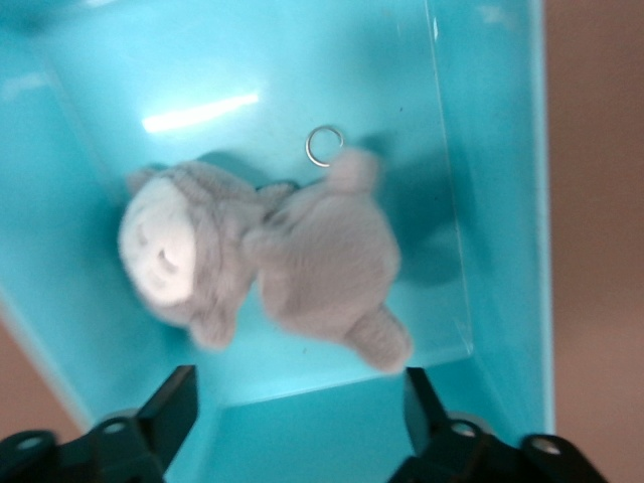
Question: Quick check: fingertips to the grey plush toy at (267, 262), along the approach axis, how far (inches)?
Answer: 1.4 inches more.

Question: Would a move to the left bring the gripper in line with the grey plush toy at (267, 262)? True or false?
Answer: True.

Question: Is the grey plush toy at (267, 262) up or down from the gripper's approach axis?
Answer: The gripper should go up.

